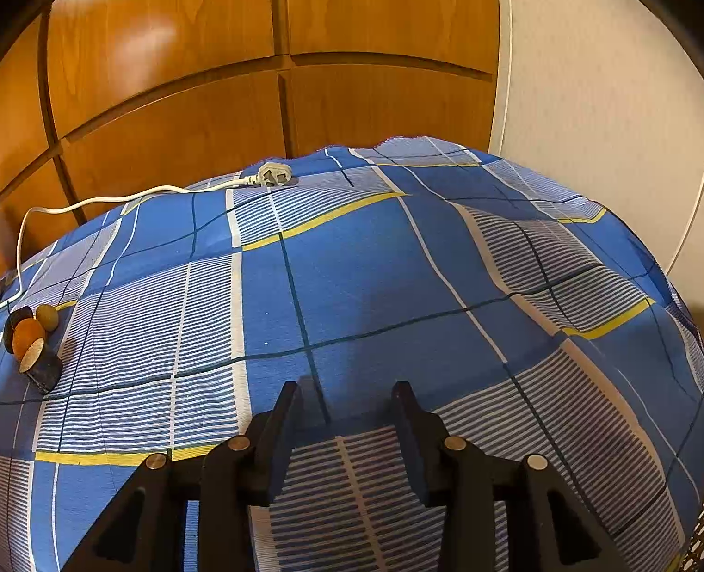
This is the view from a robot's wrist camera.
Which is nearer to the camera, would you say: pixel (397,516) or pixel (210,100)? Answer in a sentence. Between pixel (397,516) and pixel (210,100), the one closer to the camera is pixel (397,516).
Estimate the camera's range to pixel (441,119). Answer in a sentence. The z-distance from the camera to pixel (441,119) is 432 millimeters.
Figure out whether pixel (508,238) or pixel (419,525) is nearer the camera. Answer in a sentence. Comparing pixel (419,525) and pixel (508,238), the smaller distance from the camera belongs to pixel (419,525).
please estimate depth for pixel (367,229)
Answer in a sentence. Pixel (367,229) has a depth from the camera of 204 millimeters.
